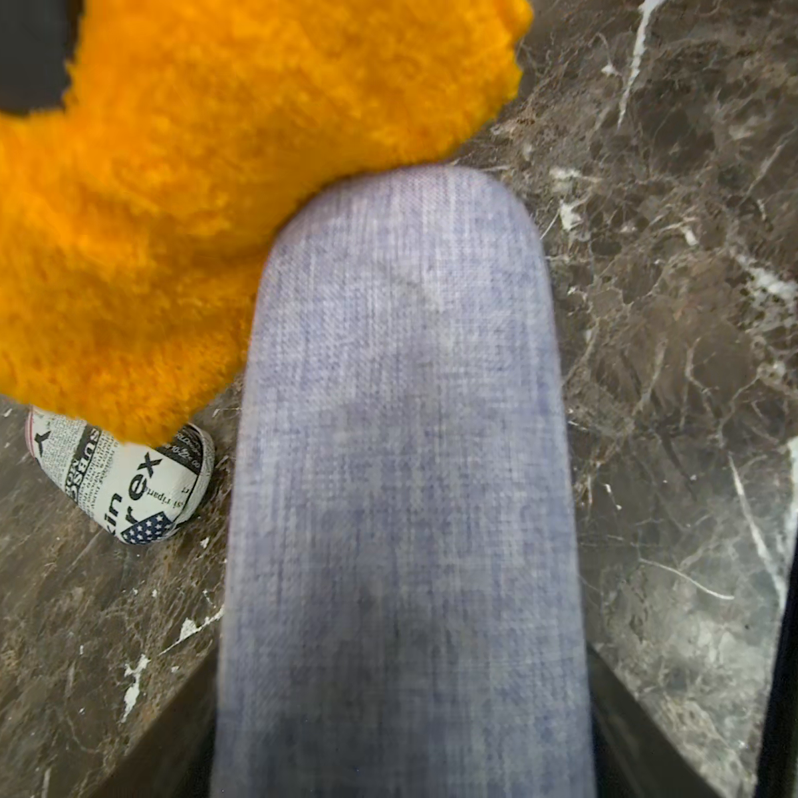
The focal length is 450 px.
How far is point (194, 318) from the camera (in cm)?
9.0
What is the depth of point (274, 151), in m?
0.072
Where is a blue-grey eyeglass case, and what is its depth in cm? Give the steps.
Position in the image: (403, 484)
Opposite edges: (235, 482), (570, 482)
Apparent size = 570 − 235 = 335 px
Physical size ≈ 5.9 cm
Distance from the camera = focal length × physical size / apparent size = 450 × 5.9 / 335 = 7.9 cm
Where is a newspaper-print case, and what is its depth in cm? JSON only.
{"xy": [128, 491], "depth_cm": 21.0}
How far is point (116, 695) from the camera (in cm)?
20.6
